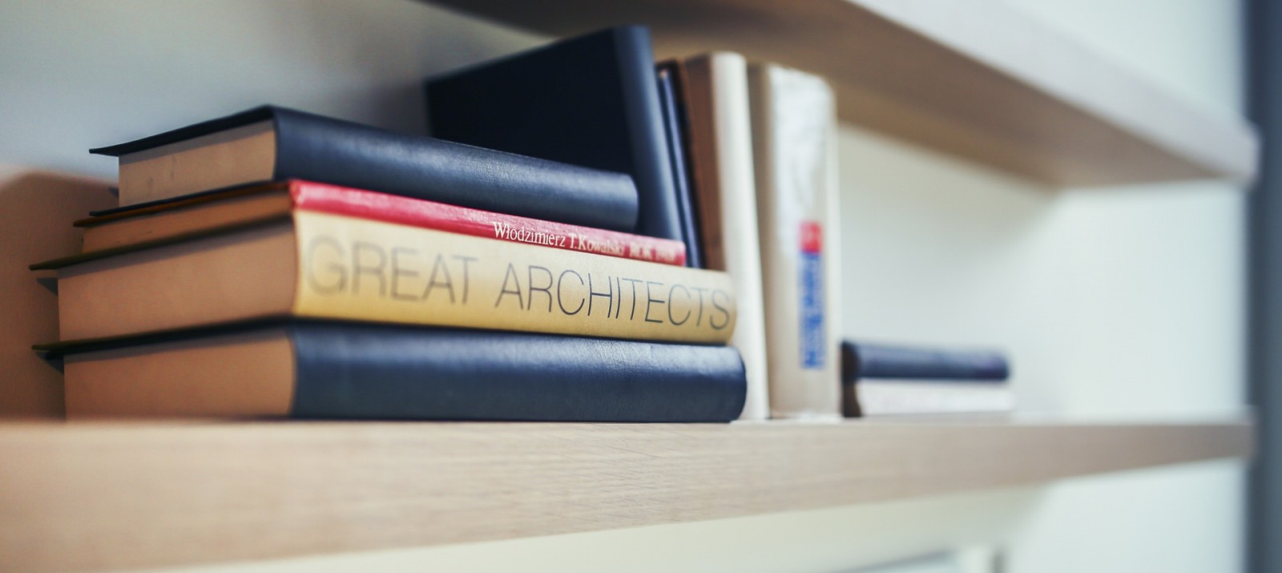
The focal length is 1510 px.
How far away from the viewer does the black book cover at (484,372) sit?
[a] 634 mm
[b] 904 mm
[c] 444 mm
a
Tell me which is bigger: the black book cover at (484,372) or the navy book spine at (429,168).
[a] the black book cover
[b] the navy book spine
a
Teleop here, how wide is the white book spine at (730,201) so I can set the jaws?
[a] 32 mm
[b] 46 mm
a
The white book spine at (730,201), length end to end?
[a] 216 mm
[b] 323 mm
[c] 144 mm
a
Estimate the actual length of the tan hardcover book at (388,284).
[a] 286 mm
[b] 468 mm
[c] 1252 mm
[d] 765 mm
a
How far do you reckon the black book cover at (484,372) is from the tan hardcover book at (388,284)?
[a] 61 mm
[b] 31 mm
a
